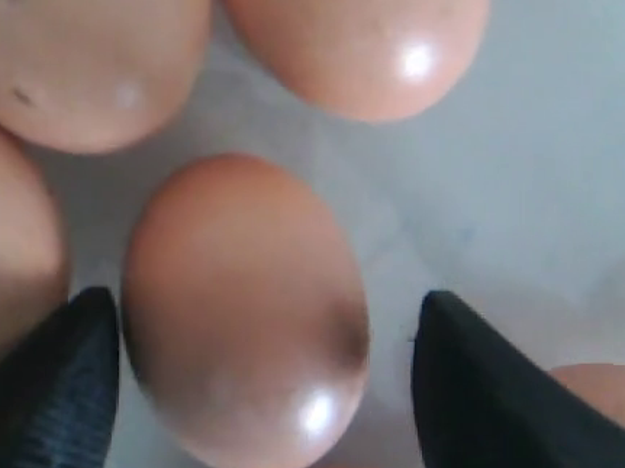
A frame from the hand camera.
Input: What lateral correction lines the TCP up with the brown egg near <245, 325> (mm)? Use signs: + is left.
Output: 4
